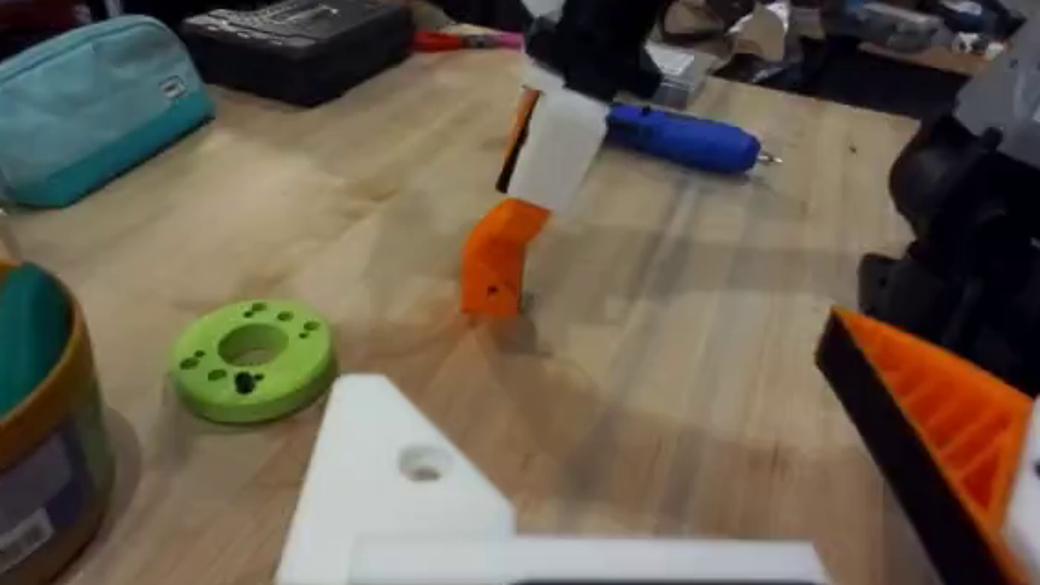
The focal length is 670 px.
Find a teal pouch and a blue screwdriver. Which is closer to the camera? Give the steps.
Teal pouch: at (67, 102), depth ≈ 51.5 cm
Blue screwdriver: at (683, 135), depth ≈ 64.9 cm
Depths: 51.5 < 64.9
Closer to the camera: teal pouch
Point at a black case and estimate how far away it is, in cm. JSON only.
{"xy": [299, 41], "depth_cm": 68.3}
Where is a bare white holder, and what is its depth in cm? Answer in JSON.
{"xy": [398, 501], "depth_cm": 12.3}
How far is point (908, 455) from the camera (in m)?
0.16
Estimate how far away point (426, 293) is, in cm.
46.7
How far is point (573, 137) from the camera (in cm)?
34.8
